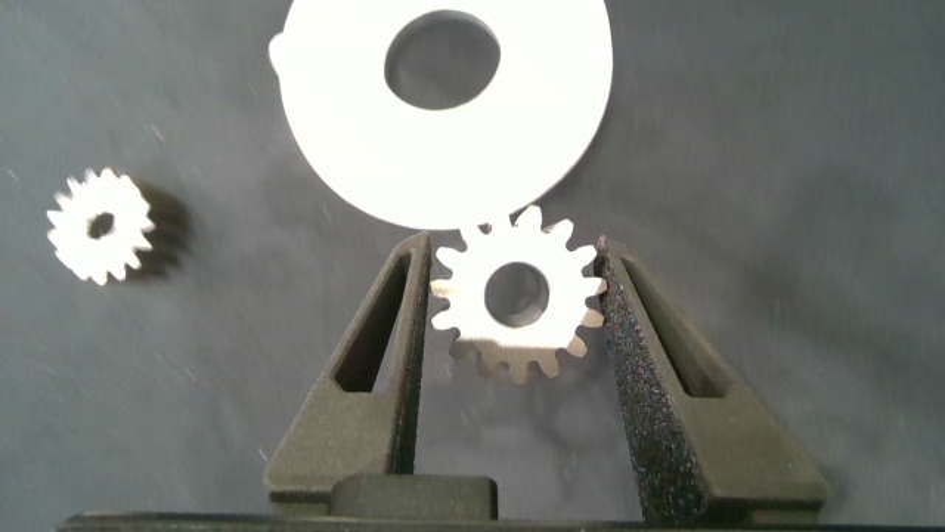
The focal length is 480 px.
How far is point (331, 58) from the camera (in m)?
0.202
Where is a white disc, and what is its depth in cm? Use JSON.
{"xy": [434, 169], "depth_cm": 19.5}
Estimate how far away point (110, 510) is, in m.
0.201
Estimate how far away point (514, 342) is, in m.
0.108
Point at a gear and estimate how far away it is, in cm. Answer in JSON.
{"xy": [520, 243], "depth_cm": 10.8}
